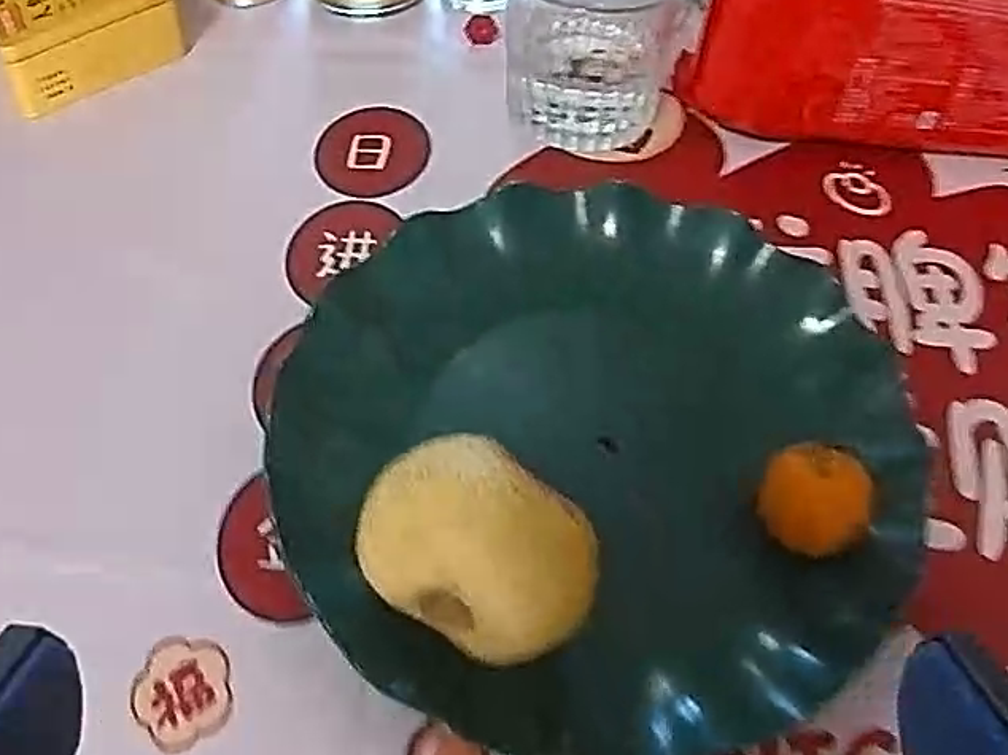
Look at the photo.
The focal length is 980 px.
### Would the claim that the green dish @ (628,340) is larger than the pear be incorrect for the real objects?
no

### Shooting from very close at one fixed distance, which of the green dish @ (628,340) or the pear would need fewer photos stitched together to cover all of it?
the pear

